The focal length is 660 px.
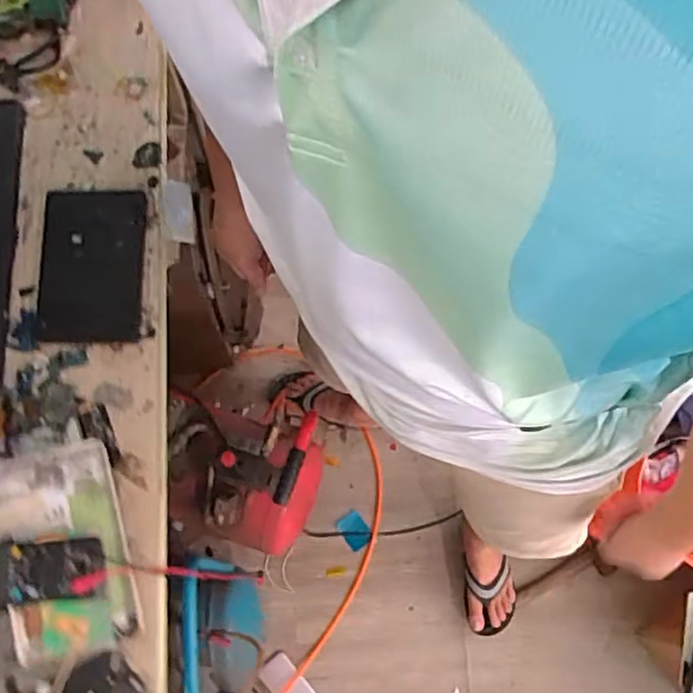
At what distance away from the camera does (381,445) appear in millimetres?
1434

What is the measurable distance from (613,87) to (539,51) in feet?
0.072

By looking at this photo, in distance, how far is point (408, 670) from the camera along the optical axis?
1279 millimetres

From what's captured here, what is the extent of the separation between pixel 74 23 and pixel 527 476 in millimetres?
746

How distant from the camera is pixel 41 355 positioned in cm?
73.6

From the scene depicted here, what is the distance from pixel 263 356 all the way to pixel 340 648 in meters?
0.655

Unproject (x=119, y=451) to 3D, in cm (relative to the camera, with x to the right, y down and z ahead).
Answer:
(-24.0, 11.9, 70.1)

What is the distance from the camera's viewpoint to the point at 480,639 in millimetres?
1299

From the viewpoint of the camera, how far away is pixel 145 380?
2.398 feet

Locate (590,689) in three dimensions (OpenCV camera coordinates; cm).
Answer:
(51.6, 72.7, 126.5)

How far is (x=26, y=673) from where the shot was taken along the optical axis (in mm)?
630

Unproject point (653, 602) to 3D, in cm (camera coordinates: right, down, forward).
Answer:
(58.6, 49.1, 116.6)

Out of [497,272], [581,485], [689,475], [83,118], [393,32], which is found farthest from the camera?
[83,118]

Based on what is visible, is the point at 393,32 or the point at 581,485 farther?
the point at 581,485

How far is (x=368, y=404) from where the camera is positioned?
636 mm

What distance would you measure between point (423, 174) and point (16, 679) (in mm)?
651

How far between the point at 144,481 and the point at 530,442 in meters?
0.400

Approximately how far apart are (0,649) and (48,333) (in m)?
0.333

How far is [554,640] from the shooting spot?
4.266 ft

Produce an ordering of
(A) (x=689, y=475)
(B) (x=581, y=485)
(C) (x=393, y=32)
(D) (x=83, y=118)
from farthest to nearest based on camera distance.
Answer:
(D) (x=83, y=118), (B) (x=581, y=485), (A) (x=689, y=475), (C) (x=393, y=32)

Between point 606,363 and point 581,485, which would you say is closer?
point 606,363

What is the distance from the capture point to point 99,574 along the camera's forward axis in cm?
62.7

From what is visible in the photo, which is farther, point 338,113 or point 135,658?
point 135,658
